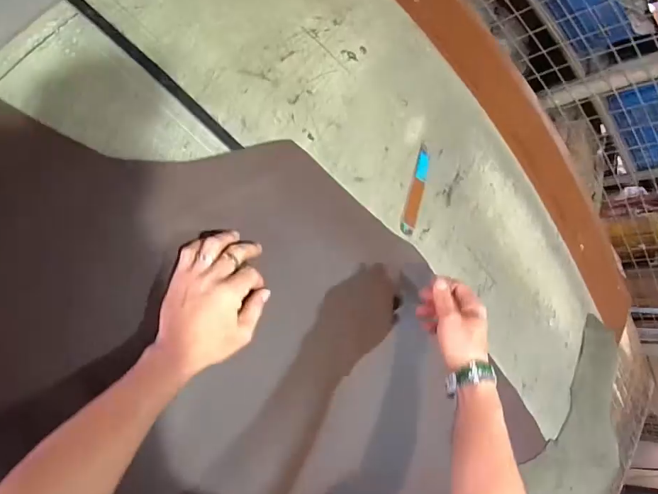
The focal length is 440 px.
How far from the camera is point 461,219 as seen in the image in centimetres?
71.9

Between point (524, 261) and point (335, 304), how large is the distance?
1.524ft

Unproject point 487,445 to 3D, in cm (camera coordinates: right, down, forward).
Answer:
(16.2, 19.5, 38.6)

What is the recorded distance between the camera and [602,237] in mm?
1110

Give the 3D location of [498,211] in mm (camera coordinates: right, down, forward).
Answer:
(317, -73, 777)

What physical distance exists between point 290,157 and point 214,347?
259 mm

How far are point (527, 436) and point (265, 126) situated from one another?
77.6cm

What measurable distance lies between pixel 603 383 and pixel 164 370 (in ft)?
3.915

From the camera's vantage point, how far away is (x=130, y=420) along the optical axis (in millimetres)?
355

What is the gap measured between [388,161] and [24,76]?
50.8cm

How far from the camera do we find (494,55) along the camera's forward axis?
2.851 feet

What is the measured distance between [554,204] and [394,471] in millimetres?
745

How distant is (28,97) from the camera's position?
373 millimetres

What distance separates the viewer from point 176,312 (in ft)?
1.359

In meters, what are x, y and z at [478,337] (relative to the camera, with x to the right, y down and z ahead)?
(0.172, 0.101, 0.472)

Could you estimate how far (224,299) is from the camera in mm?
413

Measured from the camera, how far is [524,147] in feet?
3.009

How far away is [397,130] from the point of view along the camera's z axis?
665 mm
